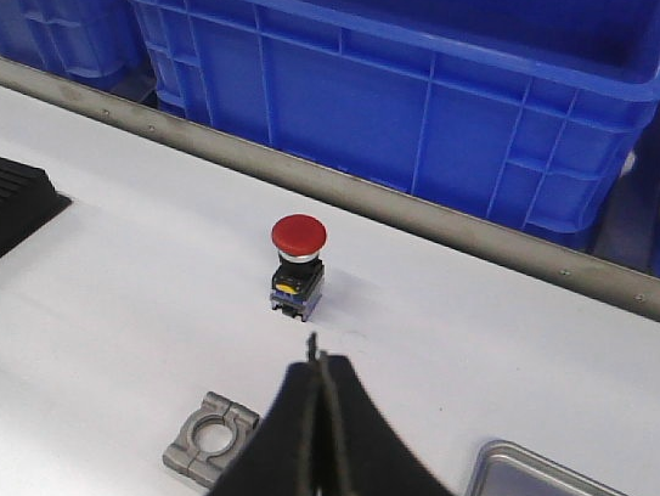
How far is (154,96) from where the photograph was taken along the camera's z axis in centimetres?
60.4

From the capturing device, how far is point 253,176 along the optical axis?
0.58 metres

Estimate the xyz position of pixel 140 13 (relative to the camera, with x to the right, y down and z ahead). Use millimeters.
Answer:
(-161, -199, 505)

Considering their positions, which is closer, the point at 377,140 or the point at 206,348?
the point at 206,348

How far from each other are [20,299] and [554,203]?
0.41 metres

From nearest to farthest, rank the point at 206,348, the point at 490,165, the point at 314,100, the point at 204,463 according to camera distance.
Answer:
the point at 204,463 → the point at 206,348 → the point at 490,165 → the point at 314,100

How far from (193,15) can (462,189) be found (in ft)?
0.84

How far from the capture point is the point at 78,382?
0.40 m

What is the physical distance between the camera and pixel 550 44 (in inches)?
25.75

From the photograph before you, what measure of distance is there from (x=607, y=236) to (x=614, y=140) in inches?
4.21

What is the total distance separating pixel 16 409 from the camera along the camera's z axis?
385mm

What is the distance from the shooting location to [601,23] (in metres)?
0.64

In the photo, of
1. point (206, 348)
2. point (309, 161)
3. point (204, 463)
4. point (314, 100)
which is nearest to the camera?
point (204, 463)

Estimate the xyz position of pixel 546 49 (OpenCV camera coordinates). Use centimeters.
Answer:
(23.0, -21.2, 65.0)

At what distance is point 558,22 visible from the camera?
0.66 m

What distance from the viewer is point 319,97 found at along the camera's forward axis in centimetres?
48.5

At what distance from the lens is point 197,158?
0.59 m

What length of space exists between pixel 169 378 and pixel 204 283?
89 mm

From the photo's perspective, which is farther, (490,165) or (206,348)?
(490,165)

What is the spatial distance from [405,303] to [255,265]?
0.408 feet

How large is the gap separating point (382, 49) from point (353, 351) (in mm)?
217

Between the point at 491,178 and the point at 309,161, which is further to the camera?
the point at 309,161

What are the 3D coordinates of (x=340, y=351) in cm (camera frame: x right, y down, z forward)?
(0.8, 7.5, 43.4)
